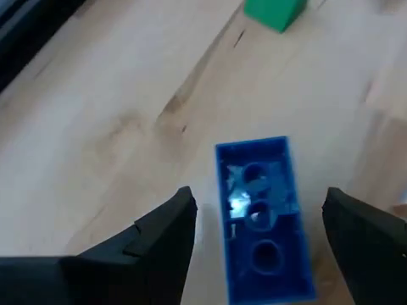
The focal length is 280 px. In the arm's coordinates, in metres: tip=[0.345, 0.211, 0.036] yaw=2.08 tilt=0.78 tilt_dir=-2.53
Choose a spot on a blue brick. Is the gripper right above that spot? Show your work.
Blue brick: pixel (261, 215)
Where the gripper would land: (258, 204)
Gap right in the image ≈ 0.001 m
Gap up in the image ≈ -0.004 m
Image right, in the arm's axes = (cos(yaw), sin(yaw)) = (cos(2.08), sin(2.08)) = (-0.487, 0.873)
Image up, in the arm's axes = (-sin(yaw), cos(yaw)) = (-0.873, -0.487)
Move = gap right * image right + gap up * image up = 0.001 * (-0.487, 0.873) + (-0.004) * (-0.873, -0.487) = (0.003, 0.003) m
New position = tip + move = (0.345, 0.211) + (0.003, 0.003) = (0.348, 0.214) m
Length of the move = sqrt(0.003^2 + 0.003^2) = 0.004 m
Lined up (within 0.02 m)? 0.004 < 0.02, so yes
